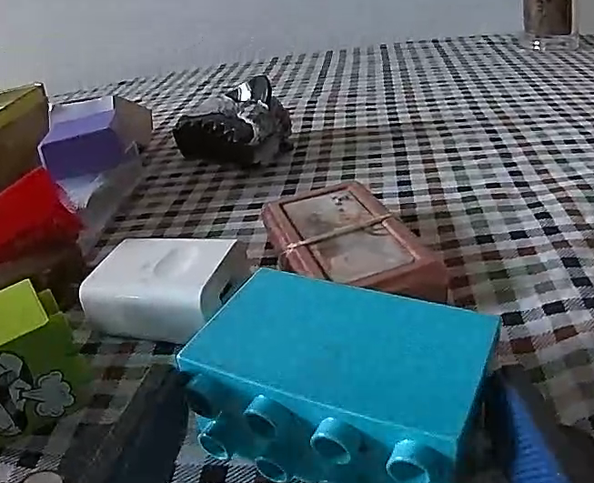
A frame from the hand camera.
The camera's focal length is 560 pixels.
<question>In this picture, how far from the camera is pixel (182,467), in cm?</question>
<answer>Approx. 13 cm</answer>
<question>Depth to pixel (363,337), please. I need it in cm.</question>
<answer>Approx. 11 cm</answer>
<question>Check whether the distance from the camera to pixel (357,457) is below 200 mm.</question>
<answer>Yes</answer>
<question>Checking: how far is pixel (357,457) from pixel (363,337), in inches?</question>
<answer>Approx. 1 in</answer>
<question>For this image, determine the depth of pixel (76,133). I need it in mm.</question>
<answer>Approx. 245 mm</answer>
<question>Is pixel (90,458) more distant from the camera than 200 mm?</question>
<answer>No</answer>
